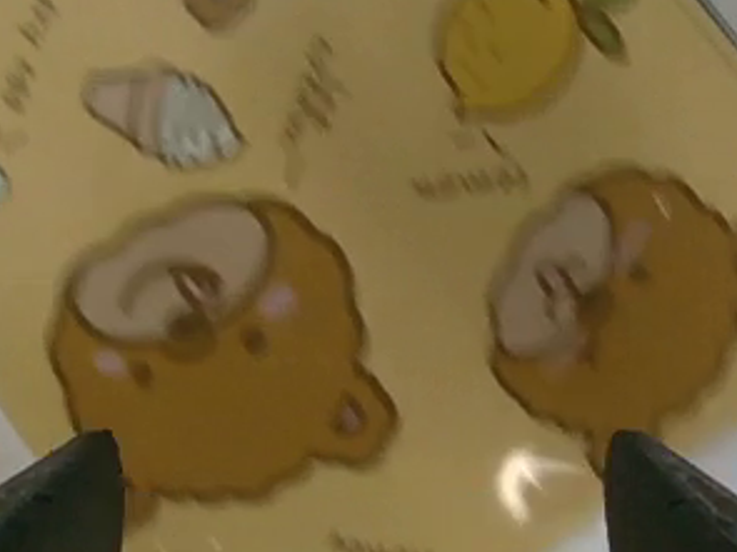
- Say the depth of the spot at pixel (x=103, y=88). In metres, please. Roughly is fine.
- 0.25 m
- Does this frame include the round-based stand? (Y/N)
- N
